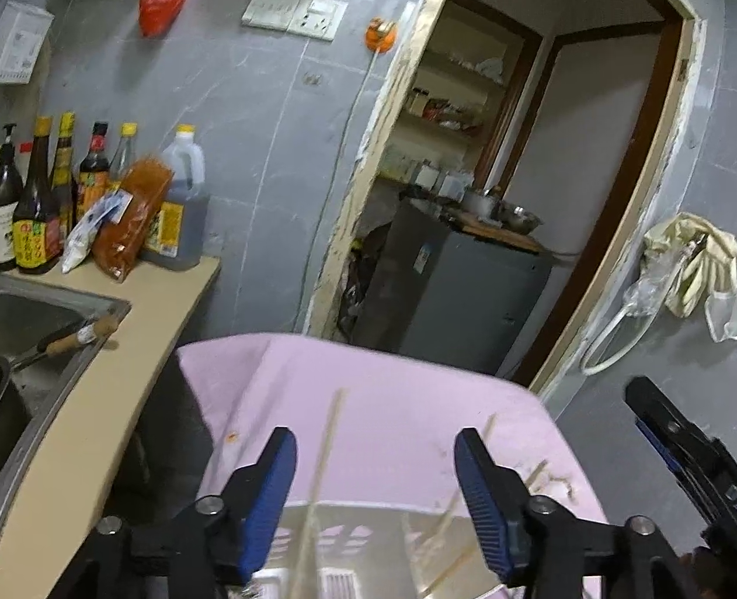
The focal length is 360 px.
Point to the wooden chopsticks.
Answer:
(317, 487)

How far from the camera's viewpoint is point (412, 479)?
357 millimetres

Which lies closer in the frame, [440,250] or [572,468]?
[572,468]

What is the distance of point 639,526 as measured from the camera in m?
0.053

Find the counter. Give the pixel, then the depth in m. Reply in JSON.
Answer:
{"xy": [89, 381], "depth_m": 0.304}

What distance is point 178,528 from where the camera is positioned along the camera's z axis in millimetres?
61

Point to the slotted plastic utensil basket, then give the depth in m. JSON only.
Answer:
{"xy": [346, 580], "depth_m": 0.216}

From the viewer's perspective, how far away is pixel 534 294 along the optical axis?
4.221 feet

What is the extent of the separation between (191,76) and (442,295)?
0.985 meters

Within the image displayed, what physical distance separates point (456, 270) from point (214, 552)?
3.815 ft

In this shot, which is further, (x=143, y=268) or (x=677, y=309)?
(x=677, y=309)

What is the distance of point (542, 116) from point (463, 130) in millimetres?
467

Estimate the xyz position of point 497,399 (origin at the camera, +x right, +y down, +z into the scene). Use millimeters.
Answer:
(208, 157, 536)

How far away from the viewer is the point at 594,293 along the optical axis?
2.827 ft

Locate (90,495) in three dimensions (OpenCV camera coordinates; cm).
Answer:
(-23.9, 15.5, 20.2)

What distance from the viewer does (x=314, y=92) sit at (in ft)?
1.855

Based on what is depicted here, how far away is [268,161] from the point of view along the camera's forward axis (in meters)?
0.612

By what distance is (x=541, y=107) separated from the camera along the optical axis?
5.034 feet

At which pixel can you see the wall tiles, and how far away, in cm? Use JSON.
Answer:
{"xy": [277, 131], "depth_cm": 58.9}

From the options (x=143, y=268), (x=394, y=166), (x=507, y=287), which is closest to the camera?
(x=143, y=268)

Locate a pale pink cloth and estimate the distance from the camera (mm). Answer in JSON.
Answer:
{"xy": [398, 398], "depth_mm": 454}

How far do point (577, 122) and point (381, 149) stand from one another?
1180mm
